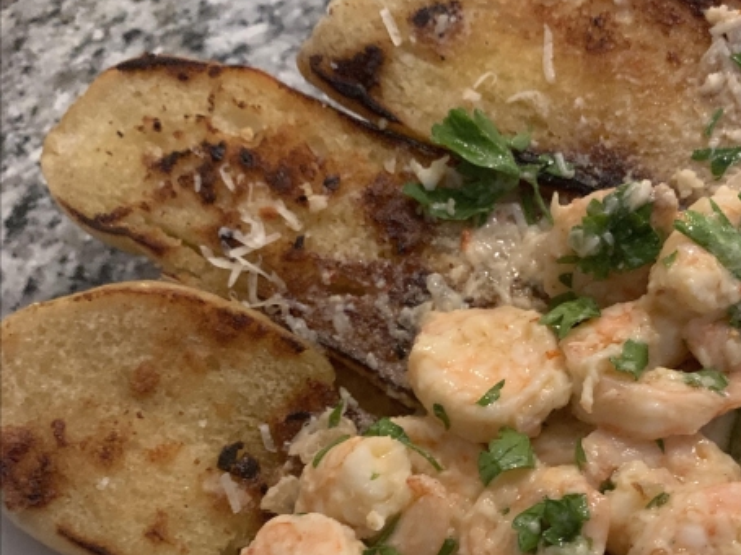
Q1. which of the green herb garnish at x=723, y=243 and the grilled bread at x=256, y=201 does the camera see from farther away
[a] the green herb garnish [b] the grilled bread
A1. b

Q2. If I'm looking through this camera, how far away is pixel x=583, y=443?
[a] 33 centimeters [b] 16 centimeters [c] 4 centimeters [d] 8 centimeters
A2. a

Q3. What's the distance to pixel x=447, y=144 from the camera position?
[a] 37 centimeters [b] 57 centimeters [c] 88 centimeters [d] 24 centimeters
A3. a

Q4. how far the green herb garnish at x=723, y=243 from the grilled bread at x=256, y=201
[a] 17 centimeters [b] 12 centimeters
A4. b

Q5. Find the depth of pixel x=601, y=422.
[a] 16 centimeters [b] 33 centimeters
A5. b

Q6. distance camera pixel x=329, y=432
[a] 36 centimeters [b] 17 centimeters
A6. a

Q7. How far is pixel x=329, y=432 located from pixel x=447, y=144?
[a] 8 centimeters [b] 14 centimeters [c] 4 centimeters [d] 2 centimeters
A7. a

